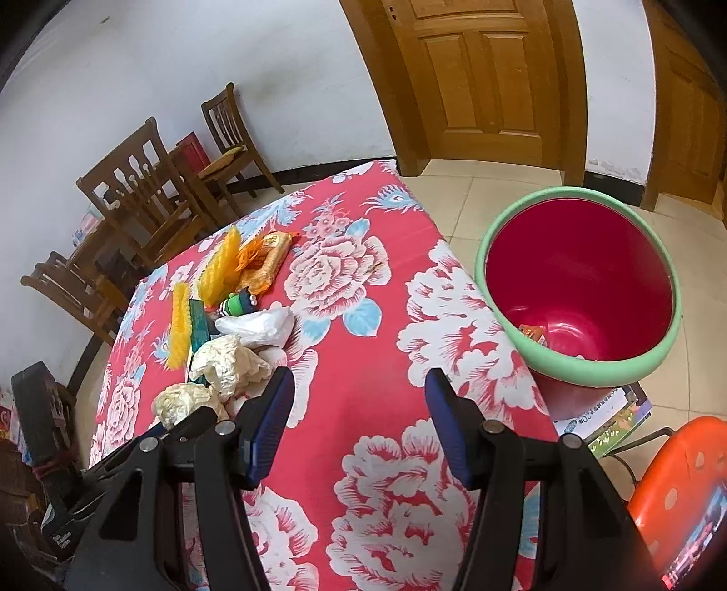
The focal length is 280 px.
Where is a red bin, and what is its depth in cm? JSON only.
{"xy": [580, 290], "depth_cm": 34.1}
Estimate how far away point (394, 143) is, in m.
1.297
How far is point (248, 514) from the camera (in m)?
0.149
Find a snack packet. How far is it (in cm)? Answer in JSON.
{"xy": [267, 258], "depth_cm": 29.8}
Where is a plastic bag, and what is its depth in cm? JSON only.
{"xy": [257, 324], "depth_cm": 22.5}
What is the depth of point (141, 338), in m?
0.342
